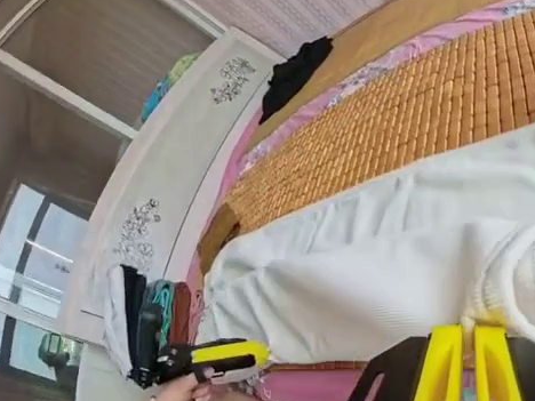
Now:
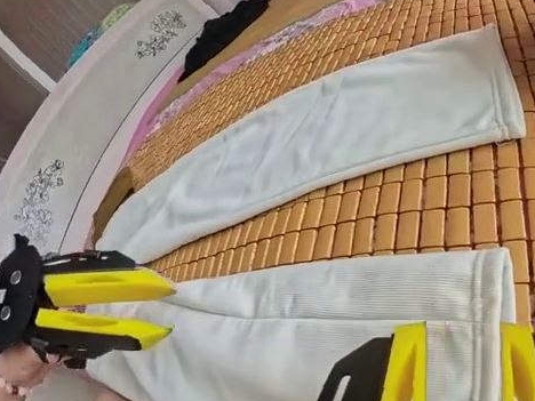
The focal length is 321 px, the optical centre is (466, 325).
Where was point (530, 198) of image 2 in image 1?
out of view
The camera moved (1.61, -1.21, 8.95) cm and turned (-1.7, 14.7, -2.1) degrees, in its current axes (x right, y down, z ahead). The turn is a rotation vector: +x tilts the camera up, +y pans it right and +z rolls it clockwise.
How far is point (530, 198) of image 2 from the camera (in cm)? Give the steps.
Match in image 1: out of view, so can't triangulate
Depth by eye: about 26.0 cm
